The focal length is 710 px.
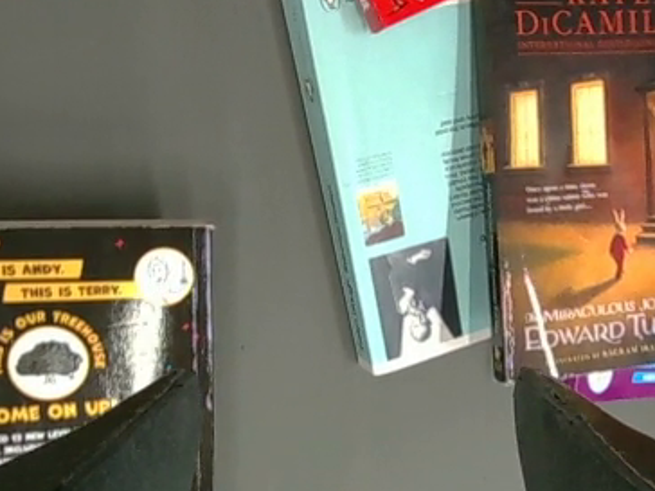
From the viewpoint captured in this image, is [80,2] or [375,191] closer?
[80,2]

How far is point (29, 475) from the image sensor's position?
89 millimetres

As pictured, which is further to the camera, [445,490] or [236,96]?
[445,490]

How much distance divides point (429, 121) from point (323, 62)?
0.197ft

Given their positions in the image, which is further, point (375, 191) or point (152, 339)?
point (375, 191)

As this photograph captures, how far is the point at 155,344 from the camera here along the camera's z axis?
291 mm

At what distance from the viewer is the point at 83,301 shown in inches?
10.97

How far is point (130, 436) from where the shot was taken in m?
0.11

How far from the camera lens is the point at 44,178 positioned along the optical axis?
312mm

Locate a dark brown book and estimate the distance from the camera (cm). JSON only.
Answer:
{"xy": [603, 171], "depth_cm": 34.6}

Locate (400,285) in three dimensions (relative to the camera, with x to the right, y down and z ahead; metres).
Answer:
(0.037, 0.020, 0.355)

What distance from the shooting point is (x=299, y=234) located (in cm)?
35.5

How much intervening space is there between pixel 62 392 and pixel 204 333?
61 mm

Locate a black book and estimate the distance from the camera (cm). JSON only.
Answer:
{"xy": [38, 353], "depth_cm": 27.6}

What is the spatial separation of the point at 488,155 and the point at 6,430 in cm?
24.3

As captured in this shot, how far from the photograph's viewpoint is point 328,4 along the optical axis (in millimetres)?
320

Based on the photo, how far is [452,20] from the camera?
0.34 m

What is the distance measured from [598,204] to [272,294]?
0.17 meters

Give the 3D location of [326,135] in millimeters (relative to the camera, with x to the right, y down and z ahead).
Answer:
(0, -50, 331)
